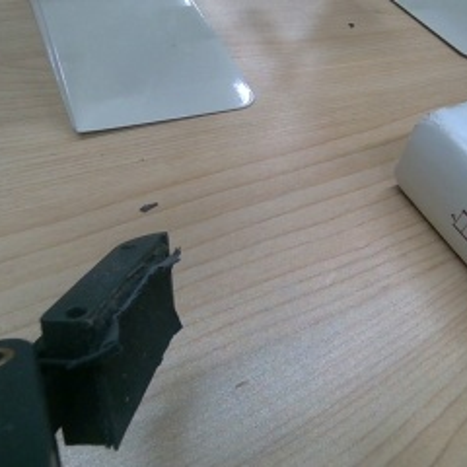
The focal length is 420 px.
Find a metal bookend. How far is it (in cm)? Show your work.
Pixel: (146, 71)
Endpoints: (53, 67), (218, 42)
Apparent span = sqrt((218 - 53)**2 + (67 - 42)**2) = 167 px
Actual span ~ 8.5 cm
Depth = focal length * actual span / apparent span = 420 * 8.5 / 167 = 21.4 cm
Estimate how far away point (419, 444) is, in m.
0.126
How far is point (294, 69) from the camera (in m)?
0.231
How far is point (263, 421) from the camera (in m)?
0.124
